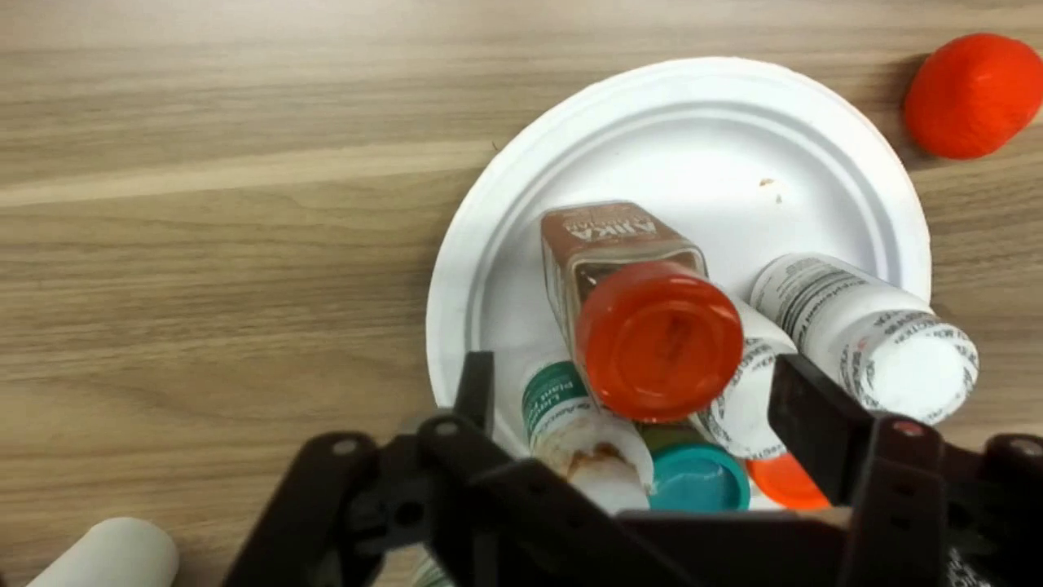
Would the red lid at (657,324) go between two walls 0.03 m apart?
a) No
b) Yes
a)
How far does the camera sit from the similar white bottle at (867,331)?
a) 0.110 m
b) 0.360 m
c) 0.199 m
c)
